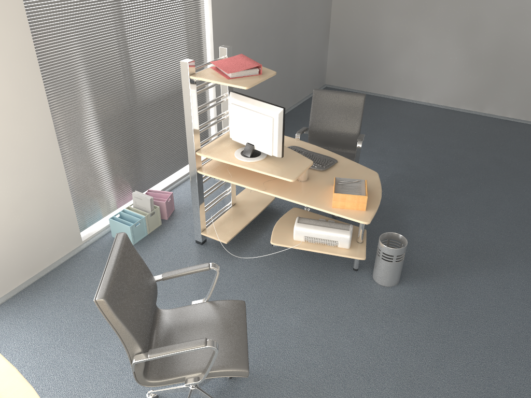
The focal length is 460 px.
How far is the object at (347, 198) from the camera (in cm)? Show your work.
Edge pixels: (332, 197), (367, 197)
True span ≈ 24.6 cm
Span in the image = 367 - 332 = 35 px
Distance from the camera = focal length × true span / span in the image = 460 × 24.6 / 35 = 323.3 cm
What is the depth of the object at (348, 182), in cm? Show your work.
Edge pixels: (337, 183), (360, 181)
True span ≈ 15.9 cm
Span in the image = √((360 - 337)² + (183 - 181)²) = 23 px
Distance from the camera = focal length × true span / span in the image = 460 × 15.9 / 23 = 318.0 cm
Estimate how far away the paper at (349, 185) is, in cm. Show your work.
Edge pixels: (334, 185), (365, 188)
True span ≈ 22.0 cm
Span in the image = √((365 - 334)² + (188 - 185)²) = 31 px
Distance from the camera = focal length × true span / span in the image = 460 × 22.0 / 31 = 326.5 cm
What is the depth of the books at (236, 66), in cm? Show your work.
Edge pixels: (214, 69), (259, 63)
True span ≈ 32.4 cm
Span in the image = √((259 - 214)² + (69 - 63)²) = 45 px
Distance from the camera = focal length × true span / span in the image = 460 × 32.4 / 45 = 331.2 cm
